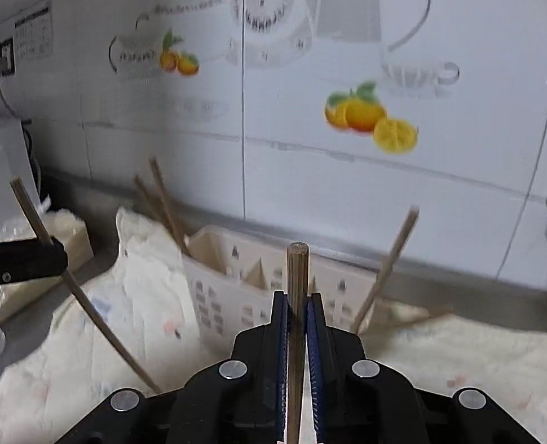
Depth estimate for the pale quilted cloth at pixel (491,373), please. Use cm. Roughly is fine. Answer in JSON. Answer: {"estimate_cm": 34}
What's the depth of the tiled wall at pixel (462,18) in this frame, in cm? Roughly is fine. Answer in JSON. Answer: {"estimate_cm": 25}
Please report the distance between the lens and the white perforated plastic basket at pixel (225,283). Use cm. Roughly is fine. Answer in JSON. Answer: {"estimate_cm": 32}
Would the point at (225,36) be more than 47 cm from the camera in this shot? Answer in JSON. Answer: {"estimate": false}
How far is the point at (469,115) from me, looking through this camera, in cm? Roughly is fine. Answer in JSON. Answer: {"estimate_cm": 29}
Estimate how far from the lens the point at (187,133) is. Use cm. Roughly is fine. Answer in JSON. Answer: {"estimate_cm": 44}
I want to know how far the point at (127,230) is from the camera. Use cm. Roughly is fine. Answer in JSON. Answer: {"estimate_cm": 51}
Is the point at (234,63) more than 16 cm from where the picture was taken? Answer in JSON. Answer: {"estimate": true}
